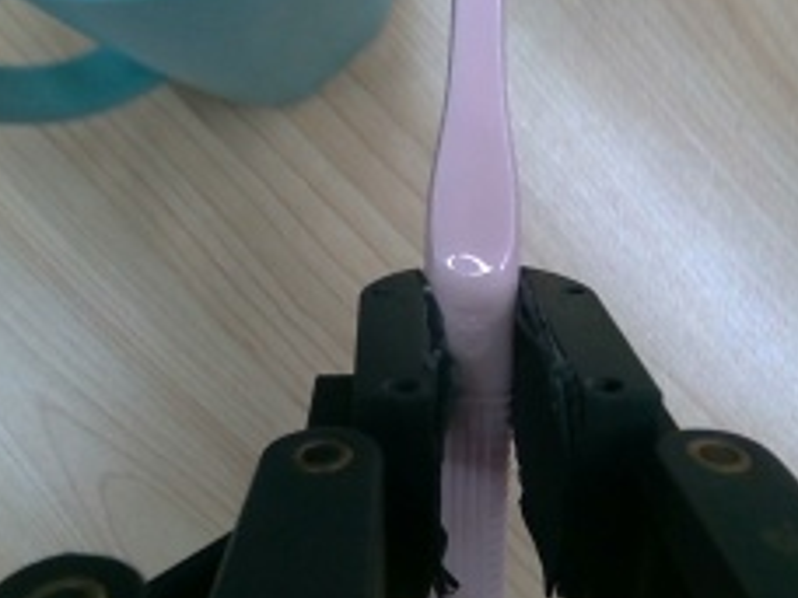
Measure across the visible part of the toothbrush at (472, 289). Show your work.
True size ~ 1.1 cm
Edge pixels: (431, 289), (515, 290)
Size in pixels = sqrt((515 - 431)**2 + (290 - 289)**2) = 84 px
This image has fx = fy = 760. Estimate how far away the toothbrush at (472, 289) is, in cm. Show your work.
Distance from the camera = focal length * true size / size in pixels = 760 * 1.1 / 84 = 10.0 cm
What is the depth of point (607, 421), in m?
0.075
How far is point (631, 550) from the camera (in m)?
0.078
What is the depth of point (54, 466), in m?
0.223
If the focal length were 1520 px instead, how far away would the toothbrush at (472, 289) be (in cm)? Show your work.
Distance from the camera = focal length * true size / size in pixels = 1520 * 1.1 / 84 = 19.9 cm
